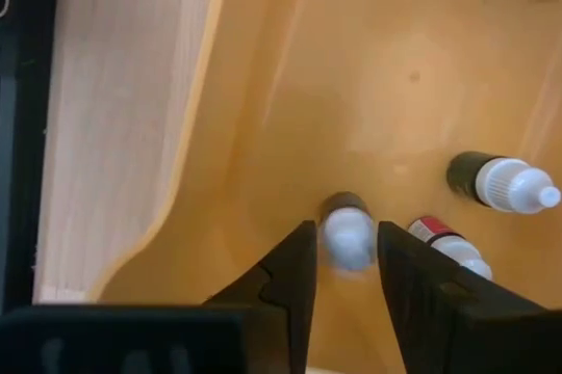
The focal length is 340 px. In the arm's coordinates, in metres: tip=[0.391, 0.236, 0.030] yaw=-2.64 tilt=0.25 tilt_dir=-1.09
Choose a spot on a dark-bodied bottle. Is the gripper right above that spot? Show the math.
Dark-bodied bottle: at (500, 184)
Going straight down, the gripper lands at: (346, 244)
Error right in the picture ≈ 0.047 m
Error up in the picture ≈ 0.020 m
Picture right, in the arm's axes = (cos(yaw), sin(yaw)) = (cos(-2.64), sin(-2.64)) = (-0.877, -0.481)
Picture up, in the arm's axes = (-sin(yaw), cos(yaw)) = (0.481, -0.877)
Move = error right × picture right + error up × picture up = 0.047 × (-0.877, -0.481) + 0.020 × (0.481, -0.877) = (-0.032, -0.040) m
Goal = tip + move = (0.391, 0.236) + (-0.032, -0.040) = (0.359, 0.196) m
Distance to move = √((-0.032)² + (-0.040)²) = 0.051 m
Lined up (within 0.02 m)? 0.051 ≥ 0.02, so no
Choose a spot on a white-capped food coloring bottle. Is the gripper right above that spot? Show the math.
White-capped food coloring bottle: at (343, 231)
Going straight down, the gripper lands at: (346, 244)
Error right in the picture ≈ -0.002 m
Error up in the picture ≈ 0.005 m
Picture right, in the arm's axes = (cos(yaw), sin(yaw)) = (cos(-2.64), sin(-2.64)) = (-0.877, -0.481)
Picture up, in the arm's axes = (-sin(yaw), cos(yaw)) = (0.481, -0.877)
Move = error right × picture right + error up × picture up = -0.002 × (-0.877, -0.481) + 0.005 × (0.481, -0.877) = (0.004, -0.003) m
Goal = tip + move = (0.391, 0.236) + (0.004, -0.003) = (0.395, 0.233) m
Distance to move = √(0.004² + (-0.003)²) = 0.005 m
Lined up (within 0.02 m)? 0.005 < 0.02, so yes
